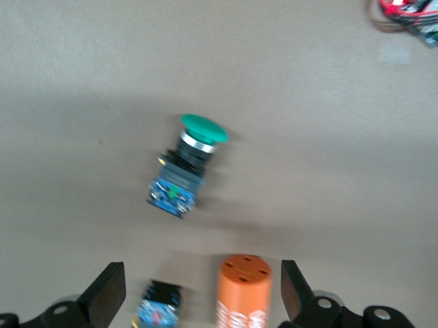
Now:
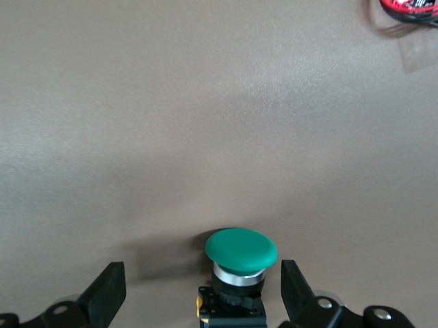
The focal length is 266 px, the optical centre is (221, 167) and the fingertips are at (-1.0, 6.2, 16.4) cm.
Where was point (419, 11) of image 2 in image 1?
[407, 14]
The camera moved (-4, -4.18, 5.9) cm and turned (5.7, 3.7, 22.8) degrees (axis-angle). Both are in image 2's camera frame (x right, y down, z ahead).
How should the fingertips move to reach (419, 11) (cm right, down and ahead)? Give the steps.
In image 1: (407, 14)
Lens distortion: small
Corrected for the turn = (407, 14) rotated by (-5.7, -3.7, -22.8) degrees = (312, 1)
Disparity in x = 312 - 419 = -107 px
Pixels from centre = 312 - 221 = 91 px
Depth = (focal length * move right - pixels from centre * move ahead) / disparity = (266 * (-4) - 91 * 5.9) / (-107) = (-1064 - 536.9) / (-107) = -1600.9 / (-107) = 15.0 cm
Right of the camera = (x - centre x) * depth / focal length = (419 - 221) * 15.0 / 266 = 11.2 cm
Down from the camera = (y - centre y) * depth / focal length = (11 - 167) * 15.0 / 266 = -8.8 cm
Offset = (right, down, depth) - fingertips = (11.2, -8.8, 15.0) - (-1.0, 6.2, 16.4) = (12.2, -15.0, -1.4) cm
Is that point where the fingertips would close? no
